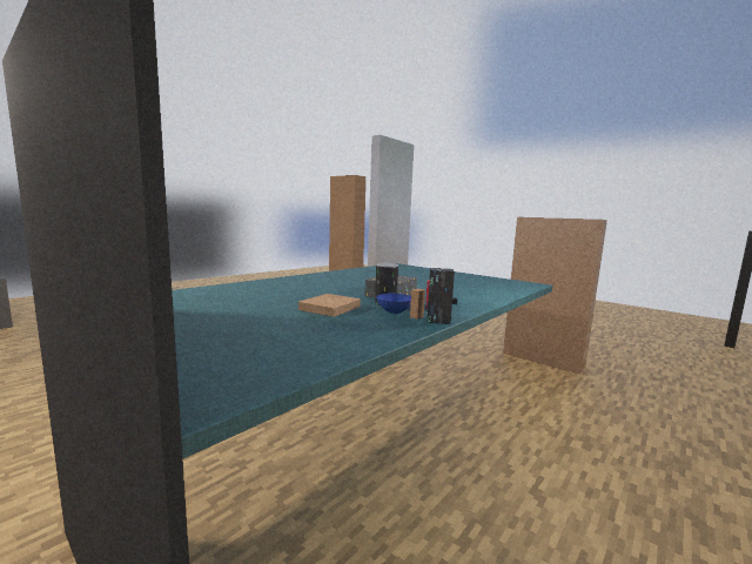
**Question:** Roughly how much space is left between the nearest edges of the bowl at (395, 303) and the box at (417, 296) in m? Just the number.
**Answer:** 0.012

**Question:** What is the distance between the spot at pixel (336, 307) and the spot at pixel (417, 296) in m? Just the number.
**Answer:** 0.212

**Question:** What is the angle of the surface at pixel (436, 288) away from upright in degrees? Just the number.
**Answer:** 0

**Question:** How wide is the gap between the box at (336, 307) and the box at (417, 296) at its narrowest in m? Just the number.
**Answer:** 0.163

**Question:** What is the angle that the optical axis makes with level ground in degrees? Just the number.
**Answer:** 10

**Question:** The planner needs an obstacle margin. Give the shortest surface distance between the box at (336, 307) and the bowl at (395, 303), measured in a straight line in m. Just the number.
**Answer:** 0.056

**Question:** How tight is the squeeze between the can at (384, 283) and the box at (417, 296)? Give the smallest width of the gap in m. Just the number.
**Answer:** 0.110

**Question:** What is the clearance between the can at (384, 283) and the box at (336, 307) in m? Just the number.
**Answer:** 0.056

